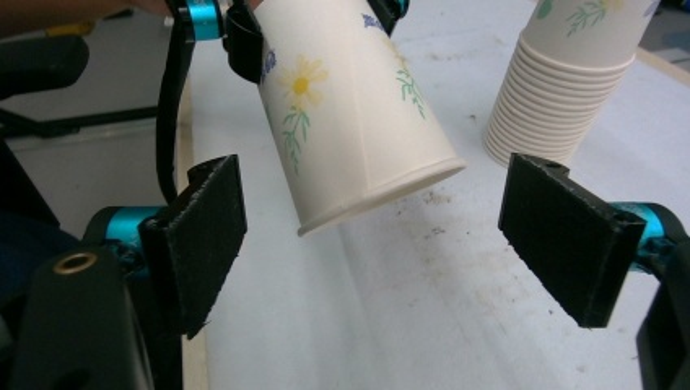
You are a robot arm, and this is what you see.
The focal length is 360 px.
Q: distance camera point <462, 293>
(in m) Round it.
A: 0.22 metres.
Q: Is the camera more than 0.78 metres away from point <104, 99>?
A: Yes.
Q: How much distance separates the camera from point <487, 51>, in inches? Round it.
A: 17 inches.
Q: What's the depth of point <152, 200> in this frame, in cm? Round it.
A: 114 centimetres.
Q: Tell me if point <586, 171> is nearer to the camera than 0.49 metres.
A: Yes.
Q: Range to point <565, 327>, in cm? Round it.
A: 20 centimetres.
